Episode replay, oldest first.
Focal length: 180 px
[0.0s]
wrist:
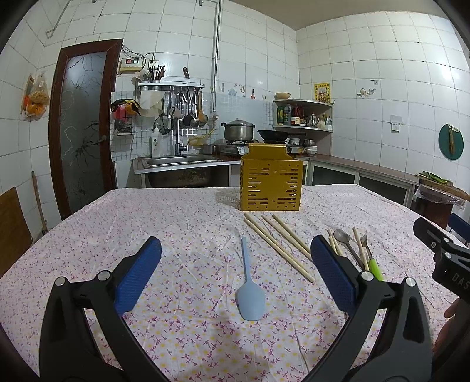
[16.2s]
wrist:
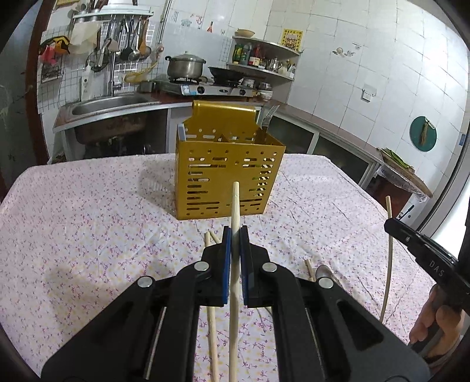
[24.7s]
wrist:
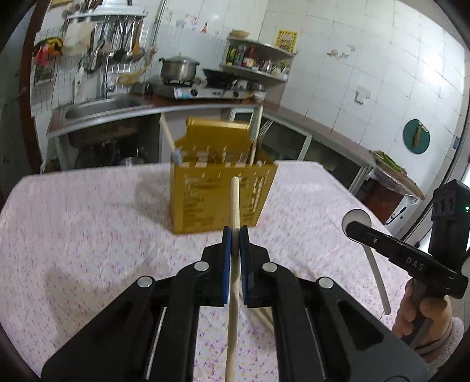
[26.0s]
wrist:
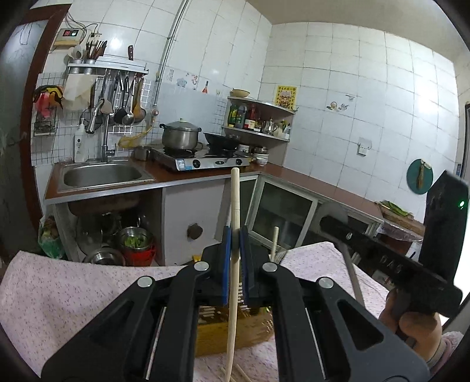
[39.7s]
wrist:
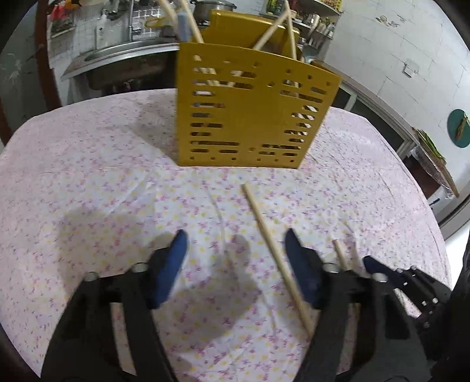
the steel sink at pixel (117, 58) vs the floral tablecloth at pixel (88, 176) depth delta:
12.2 inches
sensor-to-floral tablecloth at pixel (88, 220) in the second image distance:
8.4 inches
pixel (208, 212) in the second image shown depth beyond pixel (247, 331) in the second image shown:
4.9 inches
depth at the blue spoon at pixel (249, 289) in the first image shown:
7.7 inches
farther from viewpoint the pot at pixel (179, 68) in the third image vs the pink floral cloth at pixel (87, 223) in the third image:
The pot
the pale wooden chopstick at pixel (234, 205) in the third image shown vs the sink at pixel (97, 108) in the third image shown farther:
The sink
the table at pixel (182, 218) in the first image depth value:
15.6 inches
